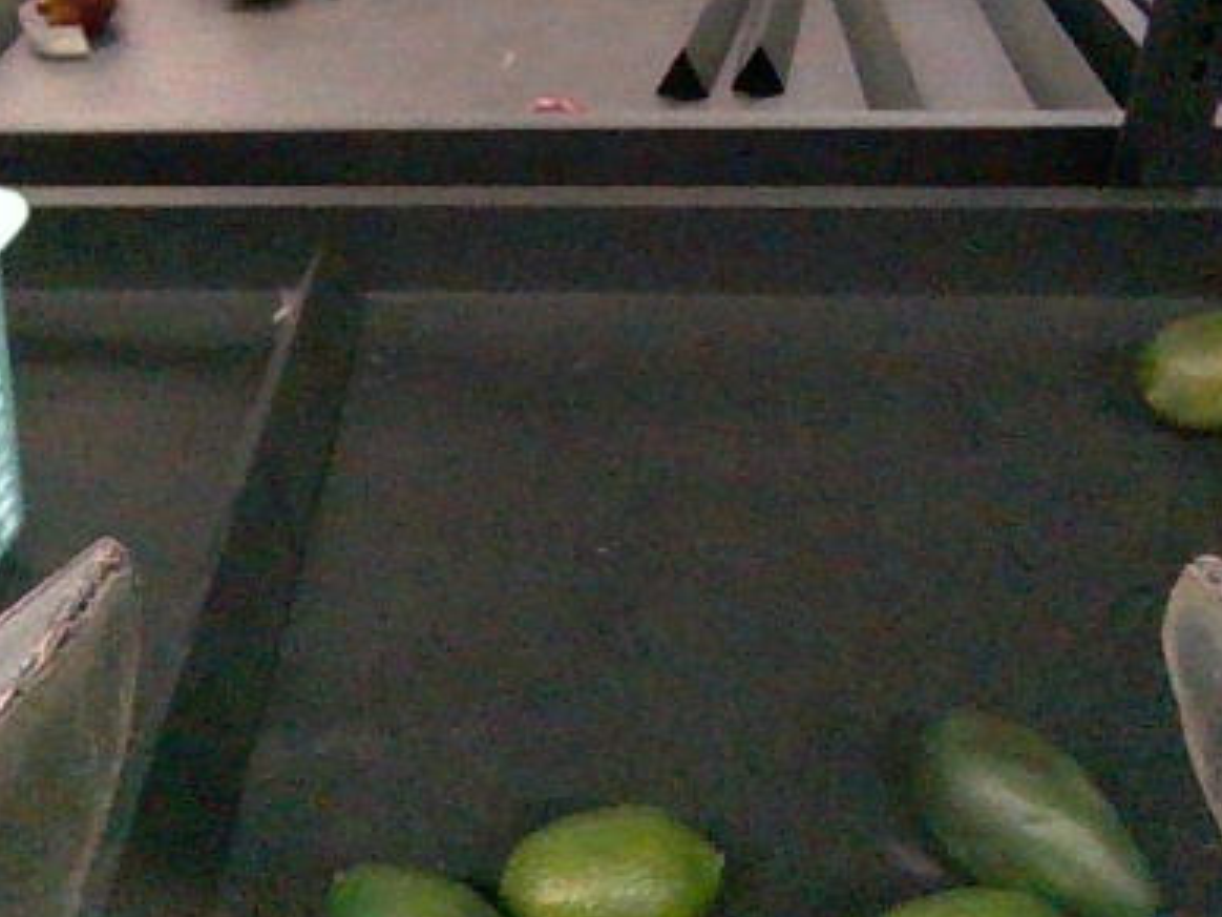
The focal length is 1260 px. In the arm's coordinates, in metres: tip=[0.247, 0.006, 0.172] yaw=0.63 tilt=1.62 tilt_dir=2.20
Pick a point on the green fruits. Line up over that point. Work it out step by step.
Green fruits: at (615, 880)
Spot straight below the gripper: below the image
Error right in the image ≈ 0.006 m
Error up in the image ≈ 0.238 m
Image right, in the arm's axes = (cos(yaw), sin(yaw)) = (cos(0.63), sin(0.63)) = (0.808, 0.589)
Image up, in the arm's axes = (-sin(yaw), cos(yaw)) = (-0.589, 0.808)
Move = error right × image right + error up × image up = 0.006 × (0.808, 0.589) + 0.238 × (-0.589, 0.808) = (-0.135, 0.196) m
Target = tip + move = (0.247, 0.006) + (-0.135, 0.196) = (0.112, 0.202) m
Length of the move = √((-0.135)² + 0.196²) = 0.238 m
Lined up before moving (within 0.02 m)? 0.238 ≥ 0.02, so no
